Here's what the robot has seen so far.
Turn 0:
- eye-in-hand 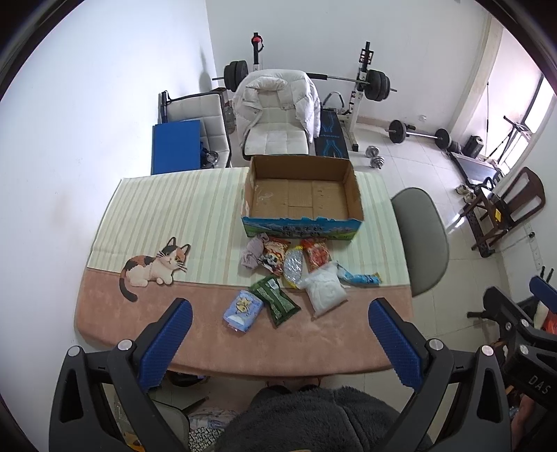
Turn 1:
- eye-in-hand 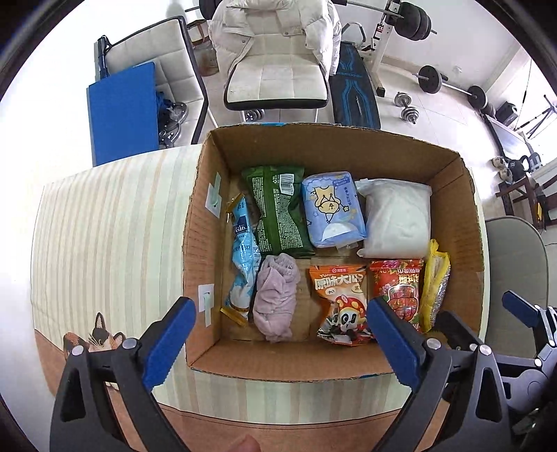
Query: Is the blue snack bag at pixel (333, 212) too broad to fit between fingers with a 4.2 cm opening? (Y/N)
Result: Y
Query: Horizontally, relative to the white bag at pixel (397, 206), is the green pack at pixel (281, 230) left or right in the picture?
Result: left
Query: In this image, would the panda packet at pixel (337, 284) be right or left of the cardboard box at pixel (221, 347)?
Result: right
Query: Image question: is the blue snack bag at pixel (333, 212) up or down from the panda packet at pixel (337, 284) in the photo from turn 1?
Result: up
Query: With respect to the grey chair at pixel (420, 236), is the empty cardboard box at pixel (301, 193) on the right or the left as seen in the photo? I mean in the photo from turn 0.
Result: left
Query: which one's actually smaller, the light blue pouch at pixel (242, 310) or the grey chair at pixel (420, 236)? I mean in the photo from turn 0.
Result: the light blue pouch
